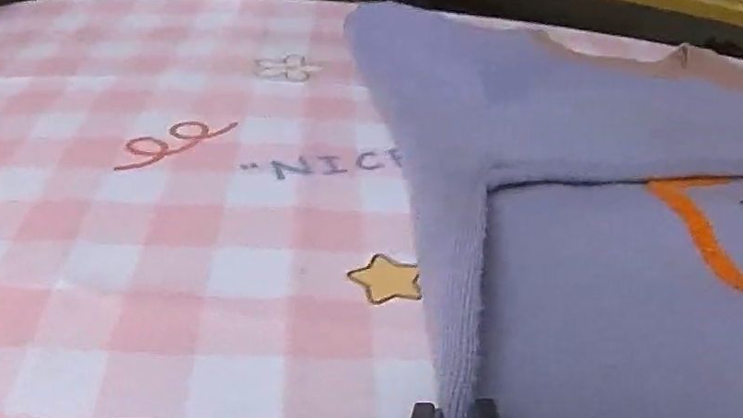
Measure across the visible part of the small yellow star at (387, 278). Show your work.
Real size ≈ 2.3 cm
Opposite edges: (351, 282), (419, 275)
Apparent size = √((419 - 351)² + (282 - 275)²) = 68 px
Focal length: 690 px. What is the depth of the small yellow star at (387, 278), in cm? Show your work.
Depth = focal length · real size / apparent size = 690 · 2.3 / 68 = 23.3 cm
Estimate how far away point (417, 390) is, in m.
0.193
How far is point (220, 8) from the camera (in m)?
0.439
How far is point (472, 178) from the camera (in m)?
0.280
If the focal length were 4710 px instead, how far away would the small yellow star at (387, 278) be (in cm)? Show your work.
Depth = focal length · real size / apparent size = 4710 · 2.3 / 68 = 159.3 cm
